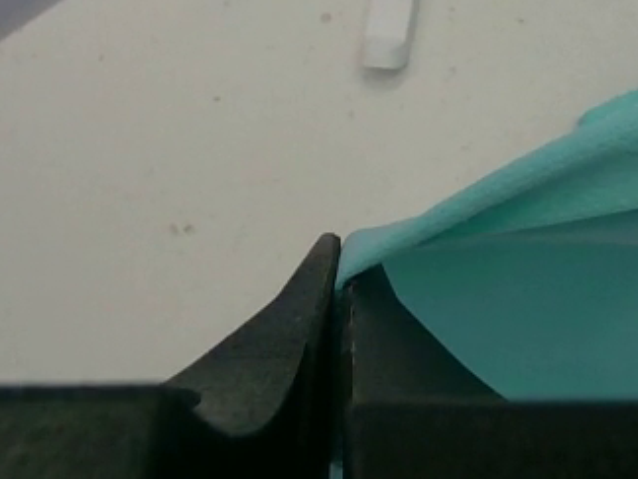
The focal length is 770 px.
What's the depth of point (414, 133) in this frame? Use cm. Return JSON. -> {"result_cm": 50.7}
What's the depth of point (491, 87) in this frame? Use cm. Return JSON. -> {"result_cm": 50.2}
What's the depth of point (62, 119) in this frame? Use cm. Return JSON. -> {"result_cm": 59.3}
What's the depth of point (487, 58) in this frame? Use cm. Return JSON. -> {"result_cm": 50.9}
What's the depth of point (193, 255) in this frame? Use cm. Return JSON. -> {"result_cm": 52.6}
